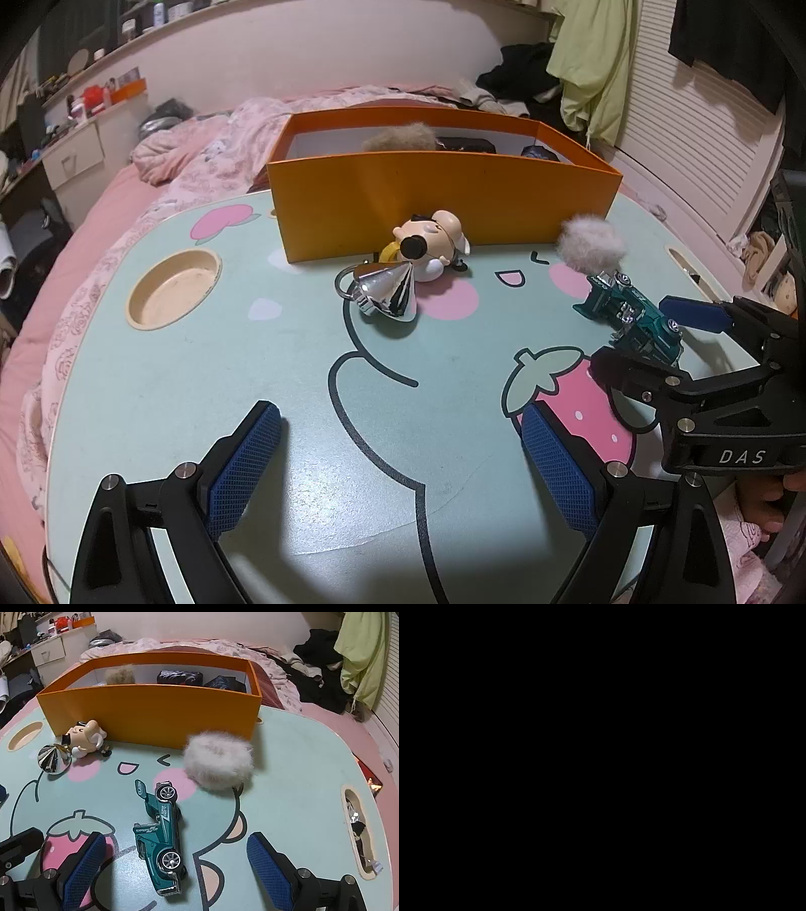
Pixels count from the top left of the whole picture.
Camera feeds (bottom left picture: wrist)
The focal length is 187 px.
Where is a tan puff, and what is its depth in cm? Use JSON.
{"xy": [120, 674], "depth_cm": 17.9}
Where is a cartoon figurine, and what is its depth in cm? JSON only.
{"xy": [87, 737], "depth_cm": 15.4}
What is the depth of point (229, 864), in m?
0.10
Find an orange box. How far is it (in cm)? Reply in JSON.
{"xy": [152, 713], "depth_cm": 14.8}
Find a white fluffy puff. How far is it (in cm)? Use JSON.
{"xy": [218, 763], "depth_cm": 12.8}
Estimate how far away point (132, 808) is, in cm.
13.4
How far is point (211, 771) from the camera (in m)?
0.13
